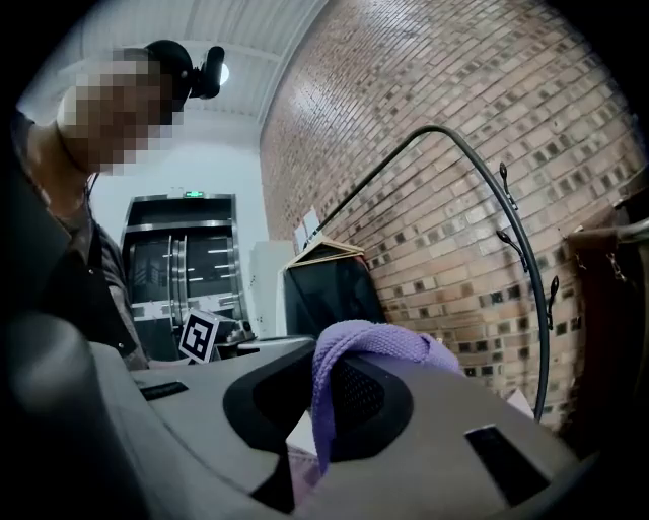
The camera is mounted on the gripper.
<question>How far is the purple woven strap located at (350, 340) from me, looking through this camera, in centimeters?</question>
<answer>8.2 cm</answer>
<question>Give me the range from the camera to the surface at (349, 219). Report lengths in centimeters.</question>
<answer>99.1 cm</answer>
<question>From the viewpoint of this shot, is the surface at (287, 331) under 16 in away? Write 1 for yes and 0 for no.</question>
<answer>0</answer>
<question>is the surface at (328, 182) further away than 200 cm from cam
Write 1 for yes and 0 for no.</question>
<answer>0</answer>
